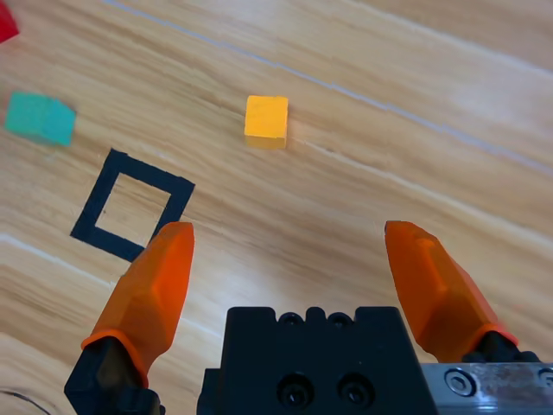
Question: Can you tell me which is farther away, the tape square at 133,204 or the spot at 470,335? Use a full sentence.
Answer: Of the tape square at 133,204 and the spot at 470,335, the one with the larger depth is the tape square at 133,204.

Question: What's the additional depth of the spot at 337,126 compared with the spot at 473,328? Use m. No need to be exact. Use a full sentence.
Answer: The distance from the camera to the spot at 337,126 exceeds that to the spot at 473,328 by 0.26 m.

Question: The spot at 83,37: how much farther than the yellow cube at 265,119? Use m. No need to be exact. Use a full sentence.
Answer: Seen from the camera, the spot at 83,37 lies further off than the yellow cube at 265,119 by about 0.06 m.

Question: Is the spot at 308,123 at less than 0.21 m from the camera? Answer yes or no.
Answer: no

Question: Estimate the camera's range to the spot at 386,274. Use m. No need to be exact. Use a full sentence.
Answer: From where the picture was taken, the spot at 386,274 is about 0.34 m away.

Question: depth of the spot at 286,82
Use m. No need to be exact. Use a full sentence.
Answer: Judging by eye, the spot at 286,82 is 0.36 m from the camera.

